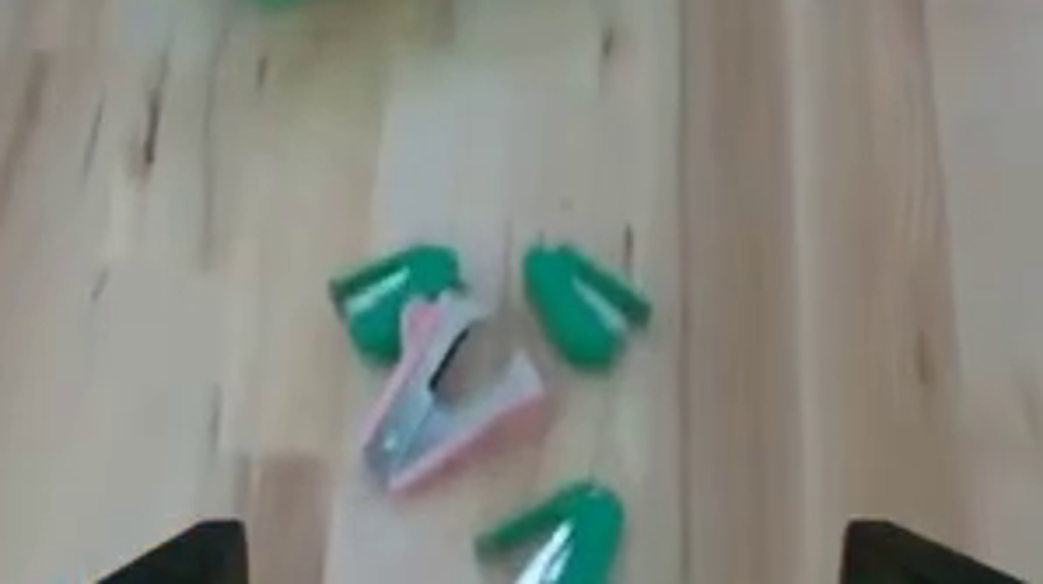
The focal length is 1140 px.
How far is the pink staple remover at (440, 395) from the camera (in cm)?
31.8
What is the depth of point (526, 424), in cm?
32.5
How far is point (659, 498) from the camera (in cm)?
31.5
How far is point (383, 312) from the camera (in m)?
0.332
